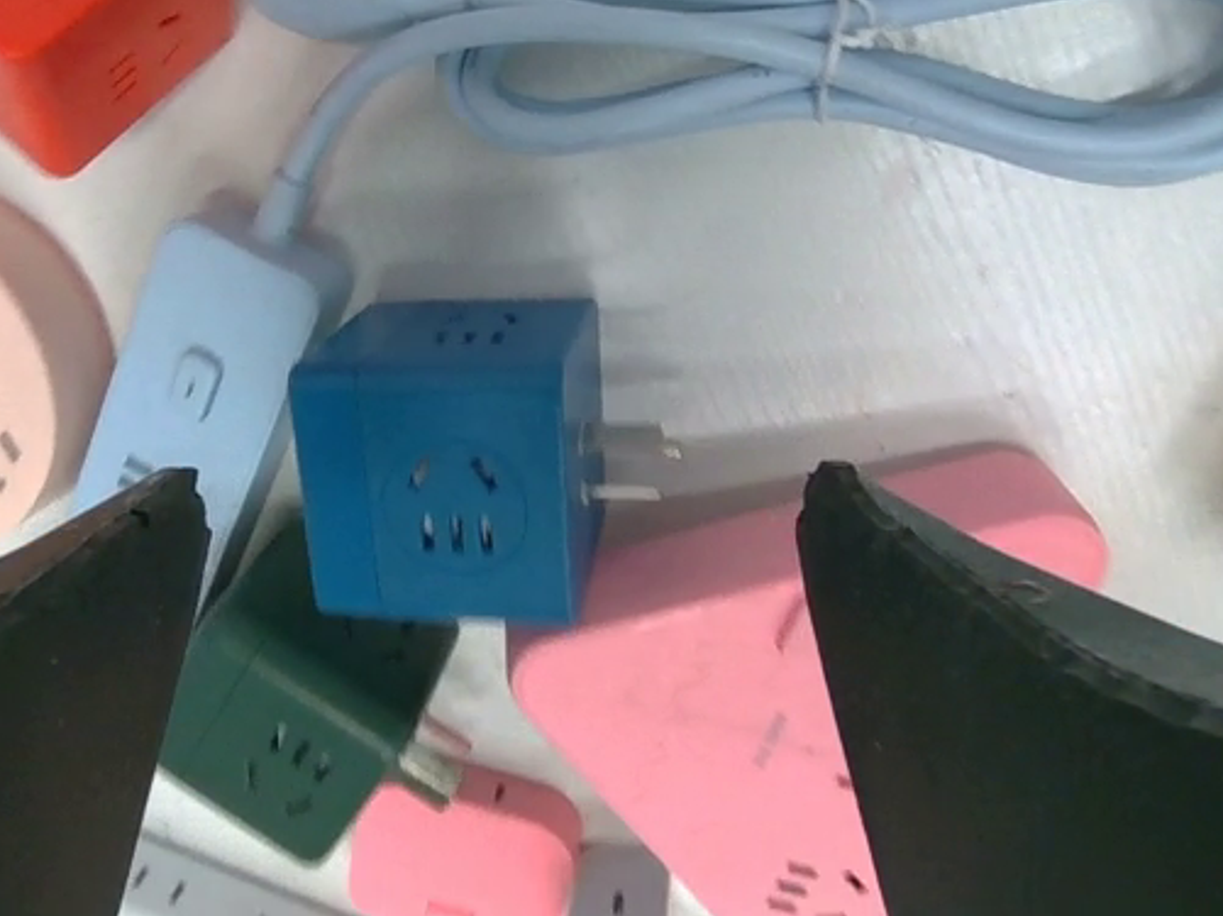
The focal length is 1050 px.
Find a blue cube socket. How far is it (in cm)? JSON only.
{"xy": [445, 394], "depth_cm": 22.6}
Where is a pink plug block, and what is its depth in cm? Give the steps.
Position in the image: (460, 870)
Opposite edges: (352, 852), (577, 852)
Span in pixels = 577 - 352 = 225 px
Real span ≈ 6.9 cm
Depth = focal length * real span / span in pixels = 1050 * 6.9 / 225 = 32.2 cm
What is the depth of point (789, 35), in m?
0.22
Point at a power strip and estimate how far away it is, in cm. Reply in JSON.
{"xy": [186, 895], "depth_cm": 33.2}
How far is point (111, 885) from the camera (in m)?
0.11
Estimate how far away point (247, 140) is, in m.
0.28
